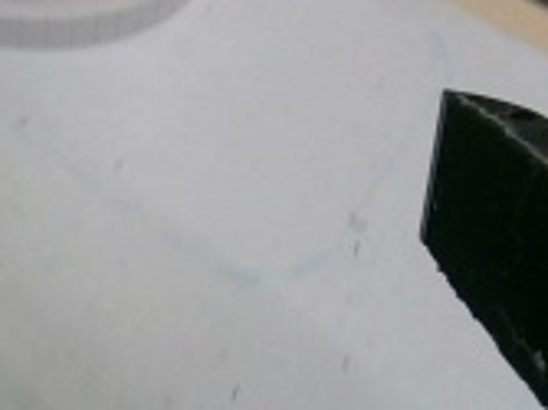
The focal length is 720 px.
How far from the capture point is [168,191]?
24.3 centimetres

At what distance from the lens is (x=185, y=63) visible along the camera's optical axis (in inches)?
11.17

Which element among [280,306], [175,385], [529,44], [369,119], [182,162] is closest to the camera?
[175,385]

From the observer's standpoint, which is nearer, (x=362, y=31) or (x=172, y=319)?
(x=172, y=319)

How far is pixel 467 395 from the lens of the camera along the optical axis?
22.9 centimetres

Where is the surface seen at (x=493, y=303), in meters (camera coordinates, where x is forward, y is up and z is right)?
(0.105, -0.013, 0.029)

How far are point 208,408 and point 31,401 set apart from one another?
4.9cm

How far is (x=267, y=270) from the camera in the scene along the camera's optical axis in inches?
9.23

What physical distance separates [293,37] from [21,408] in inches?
7.68

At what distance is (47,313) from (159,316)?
0.109 ft

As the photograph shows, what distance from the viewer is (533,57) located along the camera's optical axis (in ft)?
1.143

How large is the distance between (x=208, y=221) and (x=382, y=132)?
8.7 cm

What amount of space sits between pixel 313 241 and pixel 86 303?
0.080m

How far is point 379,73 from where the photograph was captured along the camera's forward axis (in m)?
0.312

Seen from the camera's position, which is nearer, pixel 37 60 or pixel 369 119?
pixel 37 60

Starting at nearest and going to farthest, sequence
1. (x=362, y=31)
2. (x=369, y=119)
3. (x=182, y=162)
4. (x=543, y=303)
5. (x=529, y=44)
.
(x=543, y=303) → (x=182, y=162) → (x=369, y=119) → (x=362, y=31) → (x=529, y=44)

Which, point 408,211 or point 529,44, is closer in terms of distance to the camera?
point 408,211

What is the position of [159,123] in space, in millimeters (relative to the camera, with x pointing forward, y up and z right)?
(260, 30, -43)

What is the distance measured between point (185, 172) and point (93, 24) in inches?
2.91

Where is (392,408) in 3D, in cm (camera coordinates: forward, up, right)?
(21.8, -5.9, 3.3)

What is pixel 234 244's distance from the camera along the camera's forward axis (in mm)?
237

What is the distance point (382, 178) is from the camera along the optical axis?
0.274m

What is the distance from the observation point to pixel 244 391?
20.7 centimetres
